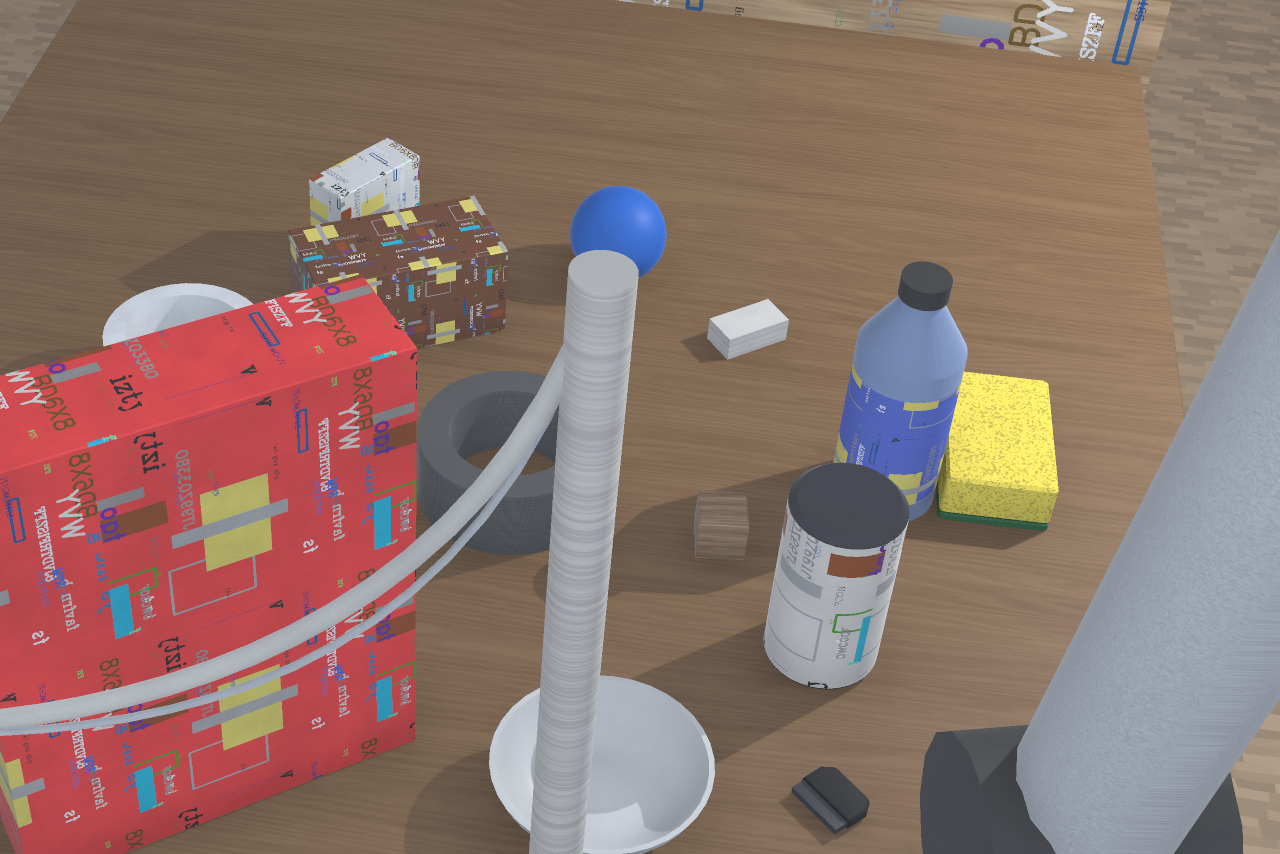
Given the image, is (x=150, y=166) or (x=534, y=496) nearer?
(x=534, y=496)

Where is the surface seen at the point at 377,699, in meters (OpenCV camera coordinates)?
(-0.138, 0.143, 1.072)

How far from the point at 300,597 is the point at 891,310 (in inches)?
15.79

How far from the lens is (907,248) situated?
1.48 metres

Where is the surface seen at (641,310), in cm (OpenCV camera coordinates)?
(0.1, -8.0, 140.5)

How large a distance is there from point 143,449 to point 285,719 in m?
0.22

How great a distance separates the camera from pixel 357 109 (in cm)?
156.0

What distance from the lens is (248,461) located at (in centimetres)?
91.5

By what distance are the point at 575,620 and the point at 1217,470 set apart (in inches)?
9.89

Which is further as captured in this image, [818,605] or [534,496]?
[534,496]

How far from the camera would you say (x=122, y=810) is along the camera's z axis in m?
1.02

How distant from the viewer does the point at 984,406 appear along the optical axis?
130.2cm

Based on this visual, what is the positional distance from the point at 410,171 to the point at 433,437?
242 millimetres

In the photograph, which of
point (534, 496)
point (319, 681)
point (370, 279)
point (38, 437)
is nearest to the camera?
point (38, 437)

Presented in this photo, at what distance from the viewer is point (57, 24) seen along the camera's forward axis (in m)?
3.01

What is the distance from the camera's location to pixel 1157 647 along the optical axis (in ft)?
2.48

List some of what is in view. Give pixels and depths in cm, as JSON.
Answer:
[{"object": "box", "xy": [414, 266], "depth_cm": 131.2}, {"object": "ball", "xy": [620, 226], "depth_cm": 137.8}]

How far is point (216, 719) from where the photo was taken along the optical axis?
1015mm
